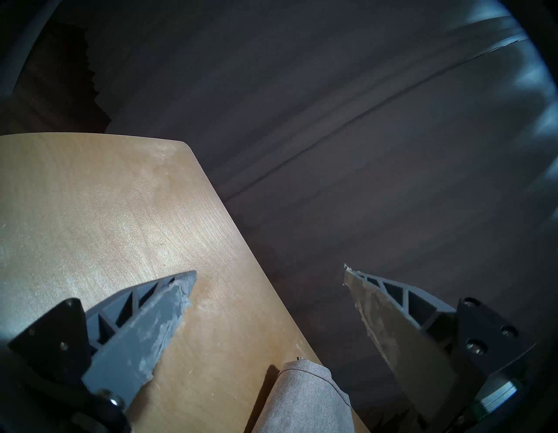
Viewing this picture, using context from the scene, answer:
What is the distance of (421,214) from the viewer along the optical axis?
812mm

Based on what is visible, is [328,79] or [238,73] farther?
[238,73]

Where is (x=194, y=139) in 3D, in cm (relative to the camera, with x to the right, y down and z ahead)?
(-39.2, -36.9, 100.6)

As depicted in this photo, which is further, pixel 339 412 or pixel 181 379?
pixel 339 412

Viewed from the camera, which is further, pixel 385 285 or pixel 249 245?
pixel 249 245

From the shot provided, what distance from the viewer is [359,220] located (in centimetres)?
88.4

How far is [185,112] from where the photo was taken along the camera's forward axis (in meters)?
0.987

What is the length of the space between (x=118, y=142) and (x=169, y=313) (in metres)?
0.299

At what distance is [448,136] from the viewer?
0.730 meters

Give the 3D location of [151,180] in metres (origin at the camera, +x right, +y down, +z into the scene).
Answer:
(-0.183, -0.052, 0.303)

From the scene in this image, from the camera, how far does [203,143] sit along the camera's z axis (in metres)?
0.998

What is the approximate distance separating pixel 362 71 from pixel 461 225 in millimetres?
745

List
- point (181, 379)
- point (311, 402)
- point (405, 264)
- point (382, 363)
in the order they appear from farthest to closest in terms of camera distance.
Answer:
point (382, 363)
point (405, 264)
point (311, 402)
point (181, 379)

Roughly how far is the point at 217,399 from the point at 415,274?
3.074 ft

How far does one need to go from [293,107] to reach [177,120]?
585 mm

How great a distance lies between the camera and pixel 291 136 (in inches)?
35.05

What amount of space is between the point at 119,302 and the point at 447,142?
1.044m

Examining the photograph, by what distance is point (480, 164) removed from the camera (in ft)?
2.331

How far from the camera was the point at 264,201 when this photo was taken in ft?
3.211

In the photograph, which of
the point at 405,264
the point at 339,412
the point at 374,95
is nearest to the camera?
the point at 339,412

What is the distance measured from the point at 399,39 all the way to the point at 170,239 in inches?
41.71

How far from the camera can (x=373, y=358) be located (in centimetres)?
98.8

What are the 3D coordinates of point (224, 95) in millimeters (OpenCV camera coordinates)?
(-227, -543, 922)
